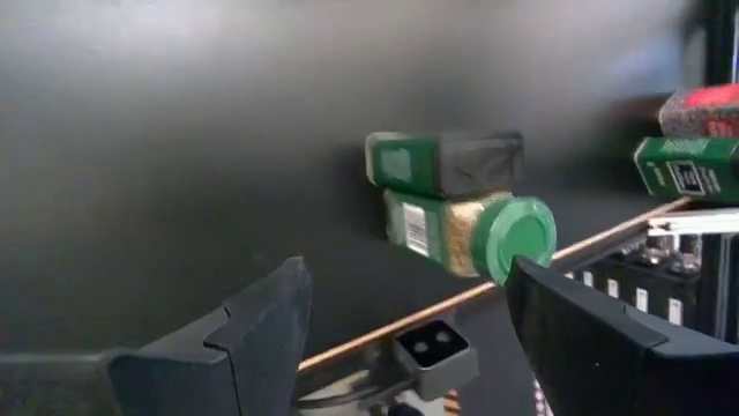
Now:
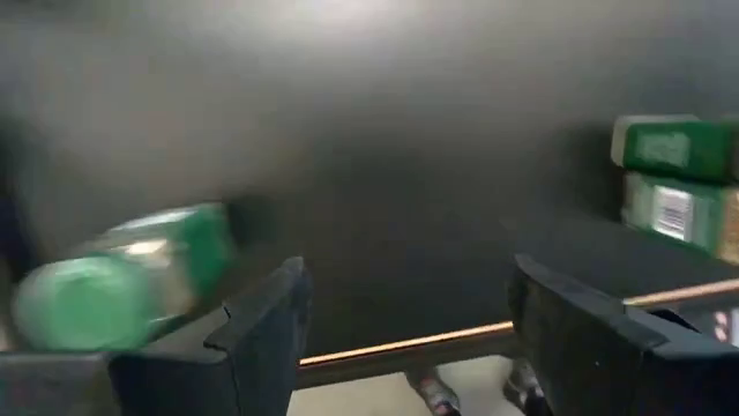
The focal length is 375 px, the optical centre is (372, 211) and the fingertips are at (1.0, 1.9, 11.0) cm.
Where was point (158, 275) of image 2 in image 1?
out of view
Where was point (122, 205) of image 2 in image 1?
out of view
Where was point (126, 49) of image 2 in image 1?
out of view
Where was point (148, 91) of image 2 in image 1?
out of view
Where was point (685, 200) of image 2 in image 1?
[420, 215]
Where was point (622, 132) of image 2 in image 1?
[370, 149]
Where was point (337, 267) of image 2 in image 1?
out of view
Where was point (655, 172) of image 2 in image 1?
[397, 189]
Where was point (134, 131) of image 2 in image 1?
out of view
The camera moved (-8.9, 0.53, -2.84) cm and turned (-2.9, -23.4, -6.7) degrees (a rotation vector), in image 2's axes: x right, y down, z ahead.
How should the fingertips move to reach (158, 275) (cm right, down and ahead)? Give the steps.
Same point in image 1: out of view, so can't triangulate
Depth by eye ~ 19.0 cm
Right of the camera ~ -11.0 cm
Down from the camera ~ 3.3 cm
Offset = (right, down, depth) - fingertips = (-11.0, 3.3, 19.0) - (1.0, 1.9, 11.0) = (-12.0, 1.4, 8.0) cm
If I closed now, would that point be between the fingertips? no
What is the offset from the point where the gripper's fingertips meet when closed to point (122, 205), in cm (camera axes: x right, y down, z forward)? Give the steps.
Same point in image 1: out of view, so can't triangulate
Depth by eye ~ 25.6 cm
Right of the camera ~ -17.3 cm
Down from the camera ~ -0.5 cm
Offset = (right, down, depth) - fingertips = (-17.3, -0.5, 25.6) - (1.0, 1.9, 11.0) = (-18.3, -2.4, 14.6) cm
If I closed now, would that point be between the fingertips? no
